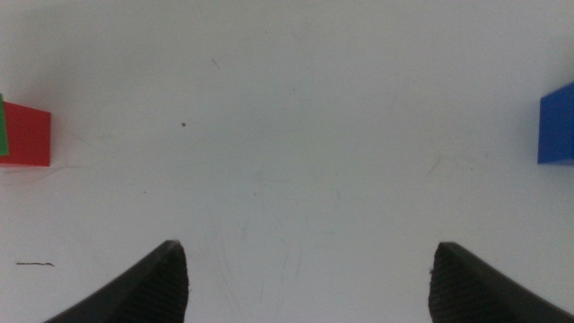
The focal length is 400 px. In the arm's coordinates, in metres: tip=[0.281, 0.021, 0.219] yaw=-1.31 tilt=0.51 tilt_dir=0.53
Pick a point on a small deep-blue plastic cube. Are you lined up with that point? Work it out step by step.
Small deep-blue plastic cube: pixel (557, 103)
Where the gripper would land: (335, 240)
Error right in the image ≈ 0.157 m
Error up in the image ≈ 0.096 m
Image right, in the arm's axes = (cos(yaw), sin(yaw)) = (cos(-1.31), sin(-1.31)) = (0.258, -0.966)
Image up, in the arm's axes = (-sin(yaw), cos(yaw)) = (0.966, 0.258)
Move = error right × image right + error up × image up = 0.157 × (0.258, -0.966) + 0.096 × (0.966, 0.258) = (0.133, -0.127) m
New position = tip + move = (0.281, 0.021) + (0.133, -0.127) = (0.414, -0.106) m
Length of the move = √(0.133² + (-0.127)²) = 0.184 m
Lined up (within 0.02 m)? 0.184 ≥ 0.02, so no
